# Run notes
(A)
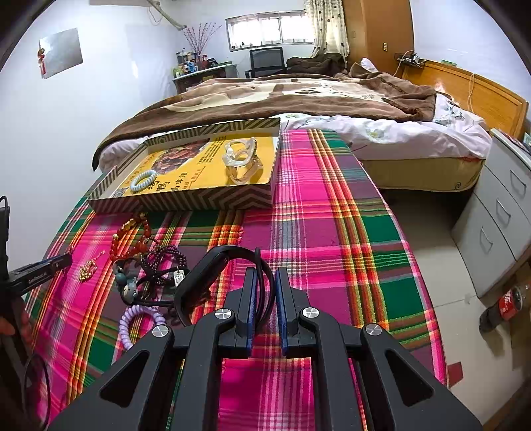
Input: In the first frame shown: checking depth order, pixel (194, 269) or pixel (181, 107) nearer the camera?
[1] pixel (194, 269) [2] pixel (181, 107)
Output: [1]
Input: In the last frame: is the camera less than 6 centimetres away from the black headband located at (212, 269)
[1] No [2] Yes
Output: [1]
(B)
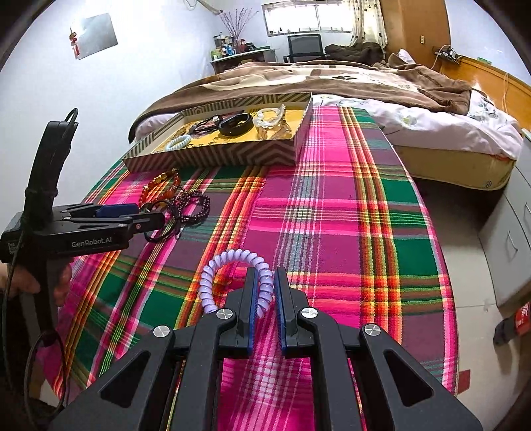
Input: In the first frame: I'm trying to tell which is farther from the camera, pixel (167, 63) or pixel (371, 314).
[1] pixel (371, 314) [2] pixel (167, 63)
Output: [2]
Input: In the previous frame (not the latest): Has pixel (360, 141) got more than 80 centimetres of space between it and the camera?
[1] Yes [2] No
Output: [2]
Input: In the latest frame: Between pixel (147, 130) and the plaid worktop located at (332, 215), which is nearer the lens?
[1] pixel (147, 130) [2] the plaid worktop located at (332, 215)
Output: [2]
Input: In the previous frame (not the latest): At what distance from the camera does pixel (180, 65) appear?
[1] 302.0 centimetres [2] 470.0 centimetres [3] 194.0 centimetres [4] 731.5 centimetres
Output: [3]
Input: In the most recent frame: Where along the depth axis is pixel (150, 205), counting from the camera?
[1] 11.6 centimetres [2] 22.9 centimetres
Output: [2]
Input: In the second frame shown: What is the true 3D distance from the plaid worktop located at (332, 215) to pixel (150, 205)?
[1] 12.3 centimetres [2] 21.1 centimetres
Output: [2]
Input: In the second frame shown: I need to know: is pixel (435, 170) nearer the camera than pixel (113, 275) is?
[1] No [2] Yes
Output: [1]
